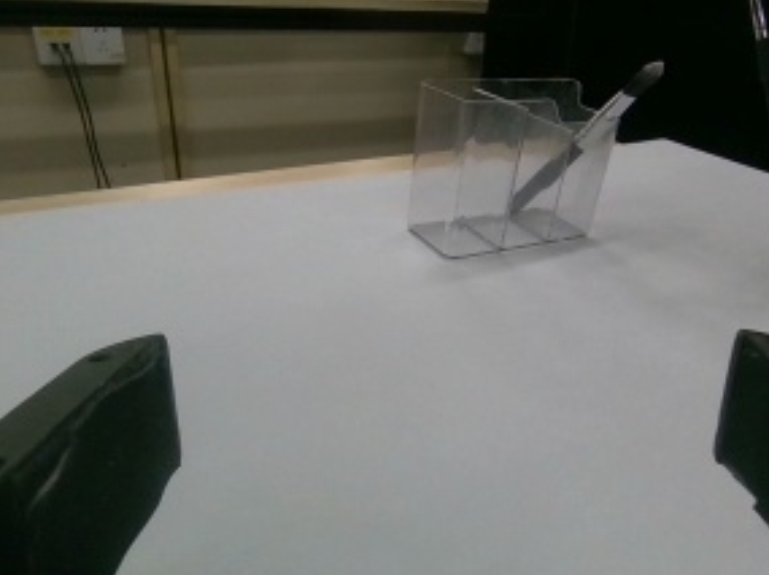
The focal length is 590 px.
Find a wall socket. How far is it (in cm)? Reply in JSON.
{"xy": [95, 47], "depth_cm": 127.0}
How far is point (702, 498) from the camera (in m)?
0.22
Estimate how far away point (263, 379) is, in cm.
26.5
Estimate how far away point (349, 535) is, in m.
0.20
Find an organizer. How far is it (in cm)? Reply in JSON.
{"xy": [505, 176], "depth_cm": 36.6}
